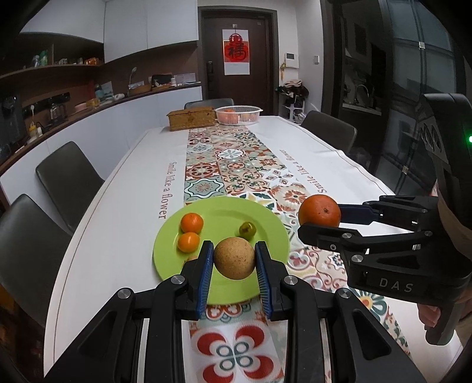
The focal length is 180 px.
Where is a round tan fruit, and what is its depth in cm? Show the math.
Position in the image: (234, 258)
Edges: (234, 236), (234, 280)
Apparent size = 280 - 236 = 44 px
Actual size ≈ 2.9 cm
Distance = focal length × actual size / apparent size = 180 × 2.9 / 44 = 11.9 cm
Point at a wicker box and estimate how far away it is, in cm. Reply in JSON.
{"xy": [192, 118], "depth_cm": 89.4}
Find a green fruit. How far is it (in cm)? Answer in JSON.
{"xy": [247, 229], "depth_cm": 29.1}
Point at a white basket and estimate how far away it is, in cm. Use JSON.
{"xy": [238, 114], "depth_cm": 86.8}
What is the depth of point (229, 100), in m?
1.189
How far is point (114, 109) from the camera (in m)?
1.315
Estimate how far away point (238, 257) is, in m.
0.109
